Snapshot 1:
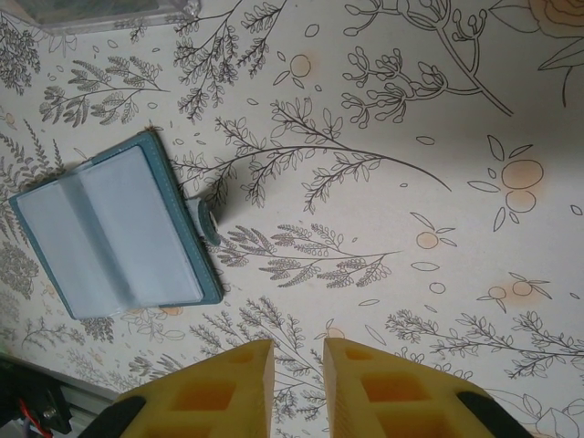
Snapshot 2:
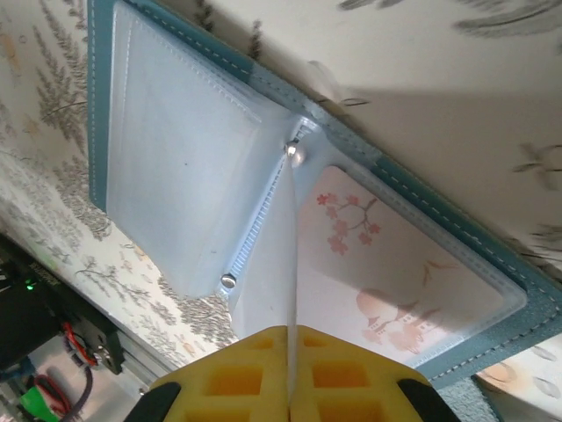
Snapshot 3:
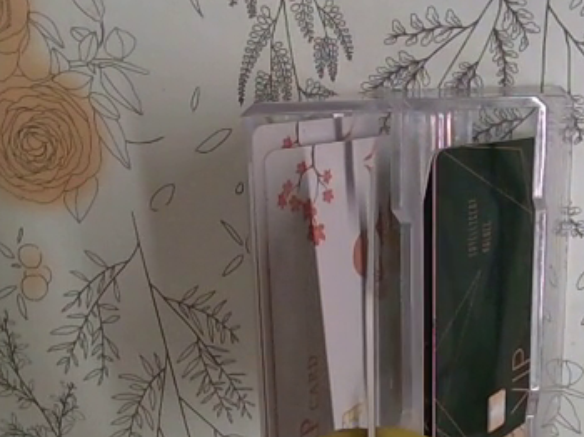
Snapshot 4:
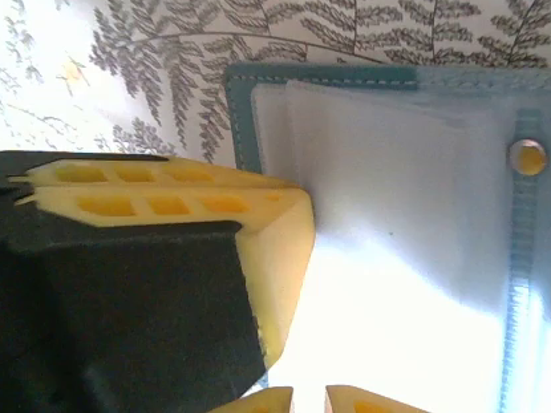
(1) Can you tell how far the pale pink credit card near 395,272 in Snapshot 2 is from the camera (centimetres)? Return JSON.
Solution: {"answer_cm": 9.7}
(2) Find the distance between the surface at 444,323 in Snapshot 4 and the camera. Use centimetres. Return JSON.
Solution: {"answer_cm": 11.6}
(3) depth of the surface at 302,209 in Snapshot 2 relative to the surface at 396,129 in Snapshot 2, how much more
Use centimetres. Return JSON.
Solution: {"answer_cm": 2.2}
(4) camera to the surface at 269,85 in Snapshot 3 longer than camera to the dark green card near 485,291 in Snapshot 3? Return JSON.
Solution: {"answer": true}
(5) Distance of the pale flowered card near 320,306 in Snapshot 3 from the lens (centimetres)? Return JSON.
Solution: {"answer_cm": 15.2}
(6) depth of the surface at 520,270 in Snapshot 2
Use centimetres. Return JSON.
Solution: {"answer_cm": 8.1}
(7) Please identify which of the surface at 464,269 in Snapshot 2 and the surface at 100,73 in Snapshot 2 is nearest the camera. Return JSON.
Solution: {"answer": "surface at 464,269 in Snapshot 2"}
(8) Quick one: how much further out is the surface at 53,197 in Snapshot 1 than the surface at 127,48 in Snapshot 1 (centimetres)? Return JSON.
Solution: {"answer_cm": 4.4}
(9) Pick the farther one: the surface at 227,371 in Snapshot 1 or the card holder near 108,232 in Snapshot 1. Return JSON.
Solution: {"answer": "card holder near 108,232 in Snapshot 1"}
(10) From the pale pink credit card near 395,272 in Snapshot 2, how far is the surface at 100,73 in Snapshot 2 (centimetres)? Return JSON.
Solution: {"answer_cm": 12.3}
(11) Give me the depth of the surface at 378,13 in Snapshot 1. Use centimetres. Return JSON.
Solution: {"answer_cm": 12.8}
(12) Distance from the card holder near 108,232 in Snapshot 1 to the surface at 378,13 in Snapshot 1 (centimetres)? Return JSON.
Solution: {"answer_cm": 19.8}
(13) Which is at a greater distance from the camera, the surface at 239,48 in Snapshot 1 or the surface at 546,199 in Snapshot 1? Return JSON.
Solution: {"answer": "surface at 239,48 in Snapshot 1"}
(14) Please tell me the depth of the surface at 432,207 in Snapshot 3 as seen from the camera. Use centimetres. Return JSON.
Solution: {"answer_cm": 14.8}
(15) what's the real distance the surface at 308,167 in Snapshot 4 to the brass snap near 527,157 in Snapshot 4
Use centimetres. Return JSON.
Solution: {"answer_cm": 5.5}
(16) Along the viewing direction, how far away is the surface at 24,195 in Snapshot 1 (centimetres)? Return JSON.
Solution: {"answer_cm": 23.6}
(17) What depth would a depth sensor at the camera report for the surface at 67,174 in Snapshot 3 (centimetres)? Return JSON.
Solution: {"answer_cm": 21.3}
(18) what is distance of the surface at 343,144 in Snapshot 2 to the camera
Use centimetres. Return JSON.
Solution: {"answer_cm": 9.1}
